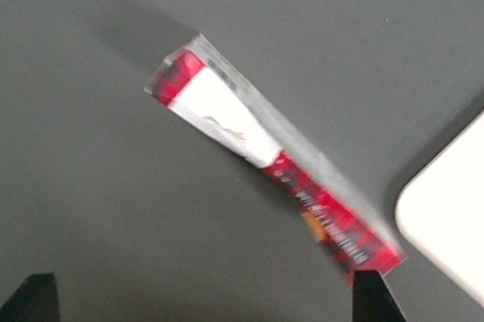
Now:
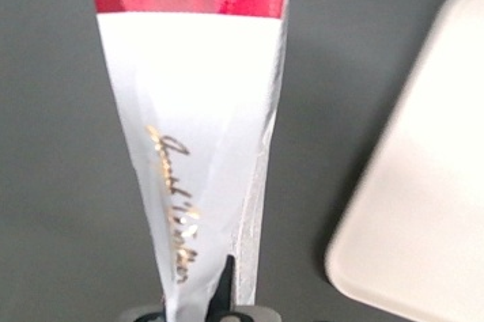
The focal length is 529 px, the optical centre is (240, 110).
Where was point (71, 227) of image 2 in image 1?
hidden
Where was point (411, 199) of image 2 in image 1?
out of view
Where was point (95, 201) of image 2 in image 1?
hidden
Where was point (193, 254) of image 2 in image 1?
moved
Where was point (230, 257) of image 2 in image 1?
moved
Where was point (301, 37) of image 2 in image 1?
out of view
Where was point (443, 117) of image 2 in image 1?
out of view
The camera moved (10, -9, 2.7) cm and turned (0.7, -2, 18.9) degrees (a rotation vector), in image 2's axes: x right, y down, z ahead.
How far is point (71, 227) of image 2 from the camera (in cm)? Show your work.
Same point in image 1: hidden, so can't triangulate
Depth by eye ≈ 41.5 cm
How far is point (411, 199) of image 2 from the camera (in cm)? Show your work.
Same point in image 1: out of view, so can't triangulate
Depth by eye ≈ 40.8 cm
